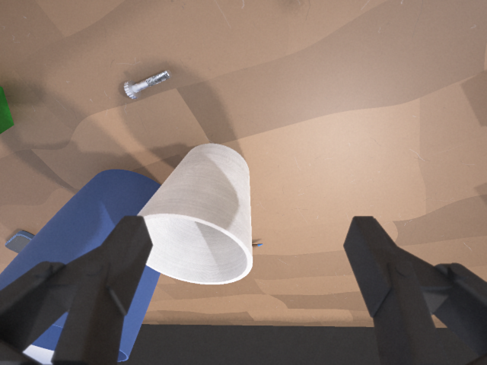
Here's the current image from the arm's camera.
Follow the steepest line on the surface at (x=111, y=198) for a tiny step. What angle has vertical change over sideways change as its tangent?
86°
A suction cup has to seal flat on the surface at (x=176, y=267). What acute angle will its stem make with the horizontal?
9°
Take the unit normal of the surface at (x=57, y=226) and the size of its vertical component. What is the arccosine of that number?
88°
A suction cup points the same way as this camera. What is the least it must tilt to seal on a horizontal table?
44°
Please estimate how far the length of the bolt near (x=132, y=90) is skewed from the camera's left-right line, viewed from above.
23°
